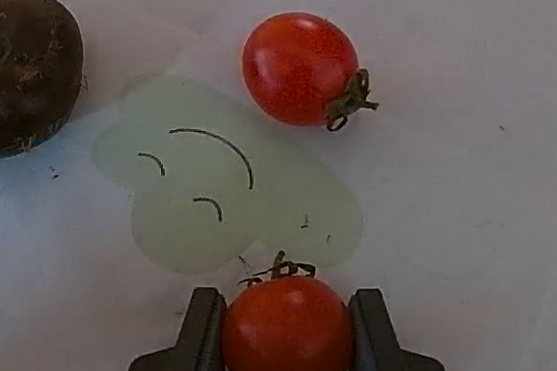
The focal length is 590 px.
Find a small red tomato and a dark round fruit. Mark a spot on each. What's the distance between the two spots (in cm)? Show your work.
Small red tomato: at (300, 61), depth ≈ 12.8 cm
Dark round fruit: at (0, 65), depth ≈ 12.5 cm
Offset across the image ≈ 6.9 cm
Depth offset = 12.8 - 12.5 = 0.3 cm
Straight-line distance = √(offset across the image² + depth offset²) = √(6.9² + 0.3²) = 6.9 cm
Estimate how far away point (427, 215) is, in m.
0.134
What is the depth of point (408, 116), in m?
0.146
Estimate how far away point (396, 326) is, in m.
0.124
